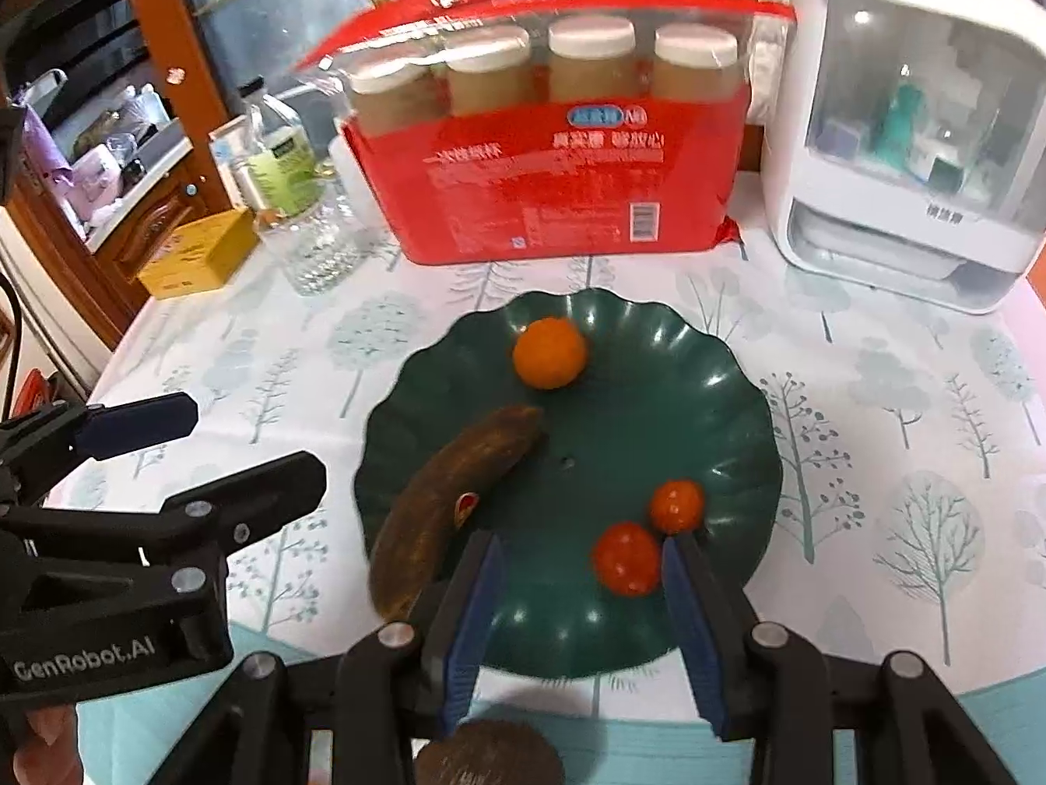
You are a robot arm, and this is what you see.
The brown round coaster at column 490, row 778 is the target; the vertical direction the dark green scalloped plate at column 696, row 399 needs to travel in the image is down.
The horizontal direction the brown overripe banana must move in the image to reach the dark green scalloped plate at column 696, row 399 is right.
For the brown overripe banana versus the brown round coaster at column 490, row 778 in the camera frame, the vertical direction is up.
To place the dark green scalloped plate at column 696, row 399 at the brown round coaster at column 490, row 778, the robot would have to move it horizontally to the left in the image.
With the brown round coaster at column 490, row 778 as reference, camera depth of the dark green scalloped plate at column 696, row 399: farther.
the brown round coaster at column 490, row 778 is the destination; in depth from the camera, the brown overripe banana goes closer
